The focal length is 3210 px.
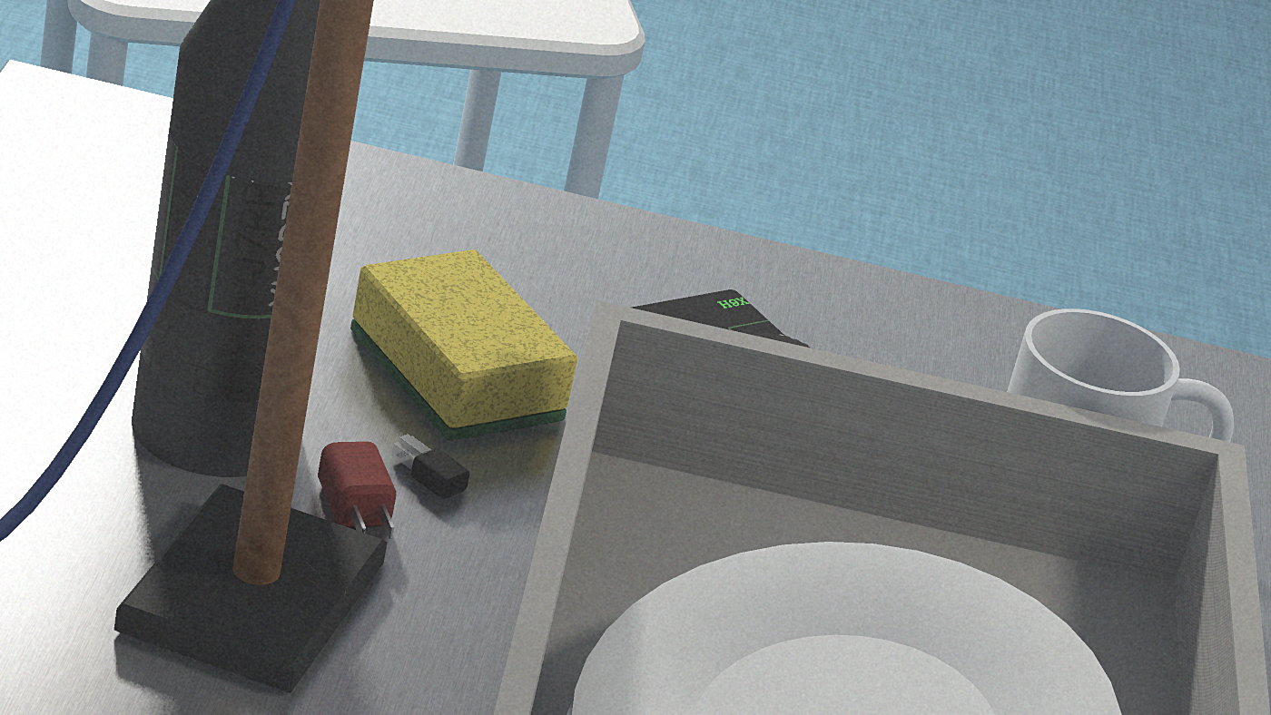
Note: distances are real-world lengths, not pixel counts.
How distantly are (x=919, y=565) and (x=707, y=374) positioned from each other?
0.16 metres

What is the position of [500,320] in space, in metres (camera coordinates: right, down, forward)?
(-0.063, -0.017, 1.492)

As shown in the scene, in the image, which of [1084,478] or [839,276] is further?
[839,276]

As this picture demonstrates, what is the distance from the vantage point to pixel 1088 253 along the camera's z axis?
3295 millimetres

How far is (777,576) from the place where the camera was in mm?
1339

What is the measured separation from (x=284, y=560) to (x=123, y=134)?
38.5 cm

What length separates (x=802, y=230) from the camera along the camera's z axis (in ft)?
10.56

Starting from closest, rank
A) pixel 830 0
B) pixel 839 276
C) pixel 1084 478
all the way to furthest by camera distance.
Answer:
1. pixel 1084 478
2. pixel 839 276
3. pixel 830 0

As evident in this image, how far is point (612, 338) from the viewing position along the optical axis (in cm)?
142.3

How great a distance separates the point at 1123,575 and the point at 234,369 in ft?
1.37

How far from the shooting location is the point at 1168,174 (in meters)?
3.48

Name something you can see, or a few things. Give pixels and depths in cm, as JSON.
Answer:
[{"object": "sponge", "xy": [463, 344], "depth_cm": 146.9}]

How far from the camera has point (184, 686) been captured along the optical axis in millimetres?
1280

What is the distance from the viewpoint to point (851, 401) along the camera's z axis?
56.92 inches

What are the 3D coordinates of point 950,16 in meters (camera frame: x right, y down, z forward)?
(0.367, -0.396, 3.726)

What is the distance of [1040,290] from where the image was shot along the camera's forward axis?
3209 mm

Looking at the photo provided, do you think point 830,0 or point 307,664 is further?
point 830,0

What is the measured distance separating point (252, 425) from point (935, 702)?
1.068 feet
